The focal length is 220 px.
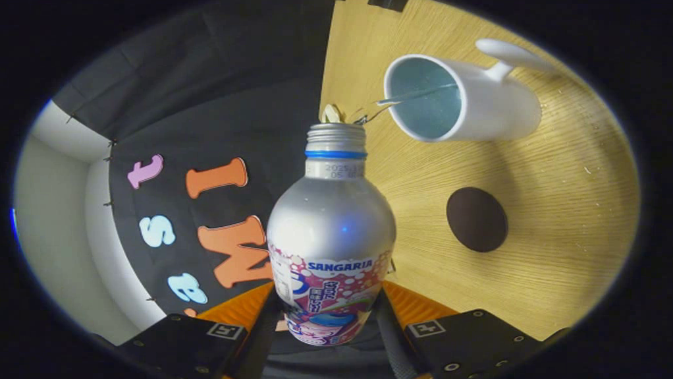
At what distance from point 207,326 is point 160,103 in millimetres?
967

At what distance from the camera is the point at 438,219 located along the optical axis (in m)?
0.219

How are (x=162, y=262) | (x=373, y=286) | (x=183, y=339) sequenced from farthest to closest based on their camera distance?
(x=162, y=262), (x=373, y=286), (x=183, y=339)

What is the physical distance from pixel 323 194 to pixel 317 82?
2.543ft

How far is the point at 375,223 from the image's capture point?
0.282 ft

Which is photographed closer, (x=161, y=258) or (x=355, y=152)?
(x=355, y=152)

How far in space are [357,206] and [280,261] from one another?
0.143 ft

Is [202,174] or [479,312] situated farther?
[202,174]

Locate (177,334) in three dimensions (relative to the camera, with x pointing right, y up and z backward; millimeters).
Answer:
(-62, -65, -48)

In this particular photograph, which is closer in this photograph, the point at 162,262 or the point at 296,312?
the point at 296,312

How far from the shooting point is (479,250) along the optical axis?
162 millimetres

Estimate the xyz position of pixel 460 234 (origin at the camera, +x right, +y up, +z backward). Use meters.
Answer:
(0.126, -0.049, -0.187)

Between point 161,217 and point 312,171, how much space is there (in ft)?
2.779

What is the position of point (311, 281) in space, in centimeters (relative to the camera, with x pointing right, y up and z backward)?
(-1.0, -4.5, -8.4)

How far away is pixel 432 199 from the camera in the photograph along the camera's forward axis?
221 millimetres

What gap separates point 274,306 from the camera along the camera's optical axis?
10.4 cm

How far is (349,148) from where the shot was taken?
0.282 ft

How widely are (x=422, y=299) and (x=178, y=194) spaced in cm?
82.4

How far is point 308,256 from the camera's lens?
3.12 inches

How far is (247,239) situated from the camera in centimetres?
68.1

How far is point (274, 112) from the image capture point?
70.0cm

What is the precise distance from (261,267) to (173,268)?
1.269ft

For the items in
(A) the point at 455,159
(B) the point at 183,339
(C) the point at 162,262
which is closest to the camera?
(B) the point at 183,339
